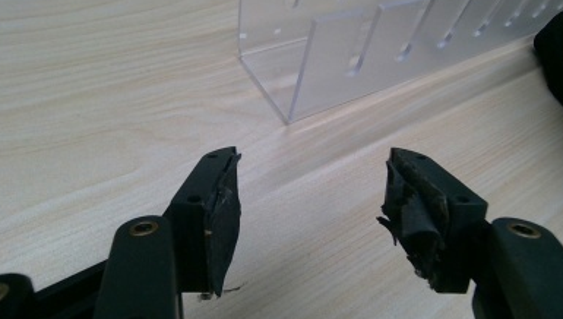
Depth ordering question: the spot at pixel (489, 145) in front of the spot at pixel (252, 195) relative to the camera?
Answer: No
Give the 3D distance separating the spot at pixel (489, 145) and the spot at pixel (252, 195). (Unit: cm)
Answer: 16.1 centimeters
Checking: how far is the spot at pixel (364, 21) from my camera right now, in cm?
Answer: 15.0 centimeters
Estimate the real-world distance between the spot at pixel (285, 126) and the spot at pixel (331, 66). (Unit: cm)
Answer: 4.6 centimeters
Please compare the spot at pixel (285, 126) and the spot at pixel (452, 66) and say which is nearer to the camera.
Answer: The spot at pixel (285, 126)
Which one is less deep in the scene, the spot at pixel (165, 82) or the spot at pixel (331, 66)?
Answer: The spot at pixel (331, 66)
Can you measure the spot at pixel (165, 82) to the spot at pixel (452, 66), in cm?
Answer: 21.3 centimeters
